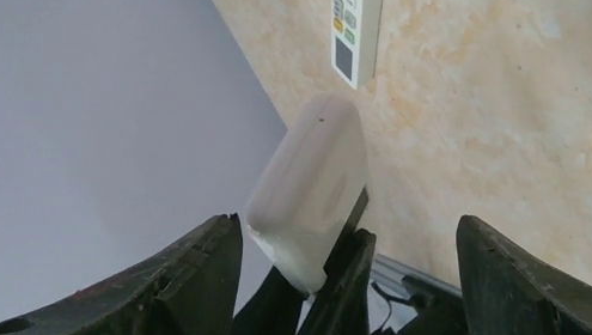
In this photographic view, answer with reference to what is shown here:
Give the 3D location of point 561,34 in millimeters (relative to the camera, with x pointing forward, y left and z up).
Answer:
(231, -127, 64)

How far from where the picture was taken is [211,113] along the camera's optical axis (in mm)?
792

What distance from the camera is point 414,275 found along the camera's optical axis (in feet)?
2.07

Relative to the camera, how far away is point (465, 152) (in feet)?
1.21

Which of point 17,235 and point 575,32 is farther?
point 17,235

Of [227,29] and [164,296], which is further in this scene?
[227,29]

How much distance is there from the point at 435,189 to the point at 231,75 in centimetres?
44.3

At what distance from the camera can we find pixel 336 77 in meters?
0.50

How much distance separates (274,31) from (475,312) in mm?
501

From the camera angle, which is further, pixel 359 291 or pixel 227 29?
pixel 227 29

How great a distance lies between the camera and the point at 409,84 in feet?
1.26

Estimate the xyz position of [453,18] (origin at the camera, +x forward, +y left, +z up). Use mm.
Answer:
(296, -94, 88)

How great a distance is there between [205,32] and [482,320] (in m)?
0.73

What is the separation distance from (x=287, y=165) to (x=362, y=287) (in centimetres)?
7.3

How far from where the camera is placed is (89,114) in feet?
2.45

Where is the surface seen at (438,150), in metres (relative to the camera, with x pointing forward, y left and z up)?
(0.402, -0.114, 0.014)

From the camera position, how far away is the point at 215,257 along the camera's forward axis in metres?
0.12

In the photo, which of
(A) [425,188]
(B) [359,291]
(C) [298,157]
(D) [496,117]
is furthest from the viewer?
(A) [425,188]

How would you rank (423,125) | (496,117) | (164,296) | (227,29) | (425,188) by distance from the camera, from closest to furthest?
(164,296) → (496,117) → (423,125) → (425,188) → (227,29)

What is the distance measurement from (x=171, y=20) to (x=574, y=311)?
767mm

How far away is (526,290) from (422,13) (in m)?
0.27

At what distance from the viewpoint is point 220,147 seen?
79.8 centimetres

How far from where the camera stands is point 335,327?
0.20 m
